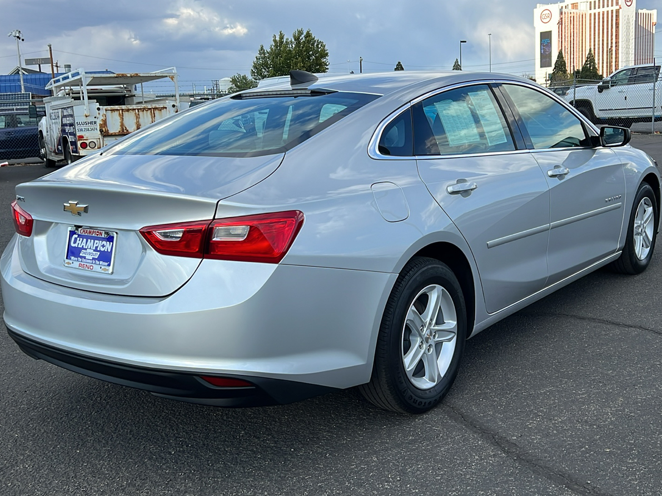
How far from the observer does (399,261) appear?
2999mm

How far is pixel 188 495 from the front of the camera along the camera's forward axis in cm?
273

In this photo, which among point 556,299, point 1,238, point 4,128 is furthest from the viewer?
point 4,128

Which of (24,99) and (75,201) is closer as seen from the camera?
(75,201)

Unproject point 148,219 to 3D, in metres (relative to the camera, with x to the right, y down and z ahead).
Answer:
(-0.67, -0.11, 2.69)

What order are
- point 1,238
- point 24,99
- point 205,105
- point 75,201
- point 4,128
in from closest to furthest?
1. point 75,201
2. point 205,105
3. point 1,238
4. point 4,128
5. point 24,99

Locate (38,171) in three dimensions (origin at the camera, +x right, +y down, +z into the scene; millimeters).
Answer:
(-6648, -1732, 16557)

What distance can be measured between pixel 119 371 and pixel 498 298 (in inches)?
78.0

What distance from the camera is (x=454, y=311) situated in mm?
3464

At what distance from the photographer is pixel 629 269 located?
18.0 feet

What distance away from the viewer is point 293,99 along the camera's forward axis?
3649 millimetres

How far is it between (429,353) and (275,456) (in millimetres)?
852

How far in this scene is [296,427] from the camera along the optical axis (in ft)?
10.7

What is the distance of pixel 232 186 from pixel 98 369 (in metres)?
0.88

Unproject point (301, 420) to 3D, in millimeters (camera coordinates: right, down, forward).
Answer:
(-134, 785, 3327)

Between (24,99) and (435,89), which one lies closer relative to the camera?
(435,89)

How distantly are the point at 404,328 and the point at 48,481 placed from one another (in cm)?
156

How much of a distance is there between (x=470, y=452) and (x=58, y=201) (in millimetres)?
1971

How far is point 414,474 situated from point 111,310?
4.31 ft

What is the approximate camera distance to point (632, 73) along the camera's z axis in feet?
71.7

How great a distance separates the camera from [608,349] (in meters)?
4.09

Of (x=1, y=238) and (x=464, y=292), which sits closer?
(x=464, y=292)

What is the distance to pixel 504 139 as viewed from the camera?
13.2 ft
